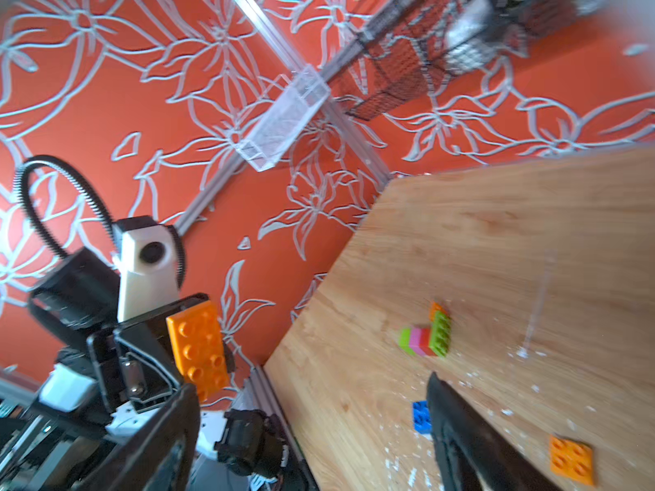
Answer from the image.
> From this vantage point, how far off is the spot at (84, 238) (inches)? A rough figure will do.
About 25 inches.
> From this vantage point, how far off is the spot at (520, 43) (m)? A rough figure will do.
About 0.49 meters.
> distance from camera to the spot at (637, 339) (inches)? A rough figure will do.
About 13 inches.
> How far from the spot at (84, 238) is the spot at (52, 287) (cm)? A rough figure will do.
About 52 centimeters.
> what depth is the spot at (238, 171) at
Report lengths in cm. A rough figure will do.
About 78 centimeters.
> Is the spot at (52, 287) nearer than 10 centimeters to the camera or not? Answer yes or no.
No.
